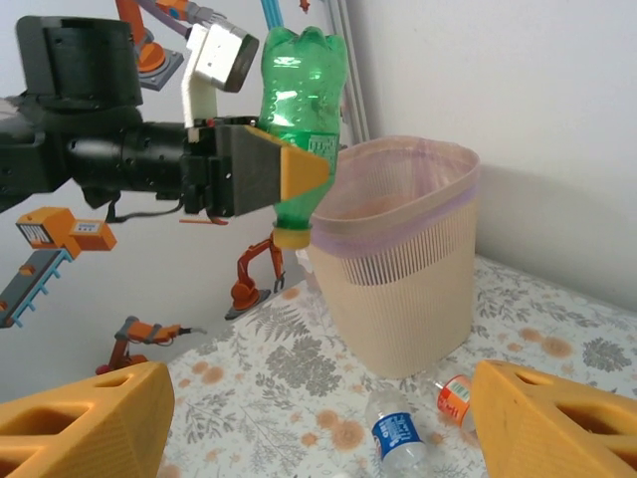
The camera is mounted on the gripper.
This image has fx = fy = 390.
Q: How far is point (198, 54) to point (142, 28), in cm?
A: 48.8 centimetres
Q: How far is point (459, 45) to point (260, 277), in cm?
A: 63.0 centimetres
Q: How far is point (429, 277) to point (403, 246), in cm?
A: 7.6 centimetres
